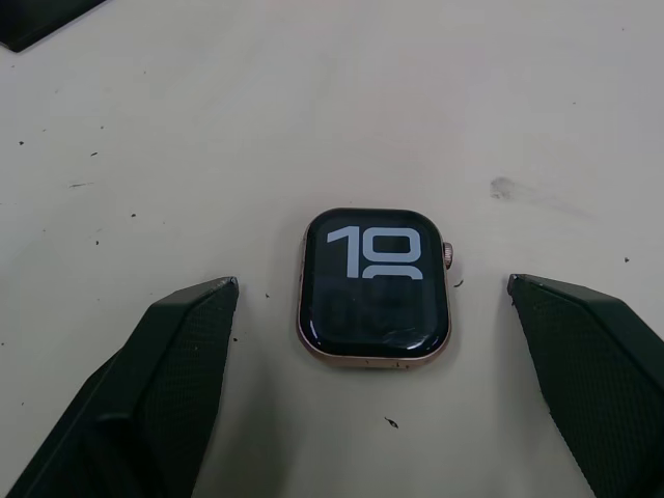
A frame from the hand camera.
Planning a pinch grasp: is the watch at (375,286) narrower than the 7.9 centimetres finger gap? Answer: yes
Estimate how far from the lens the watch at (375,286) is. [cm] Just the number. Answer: 9.5
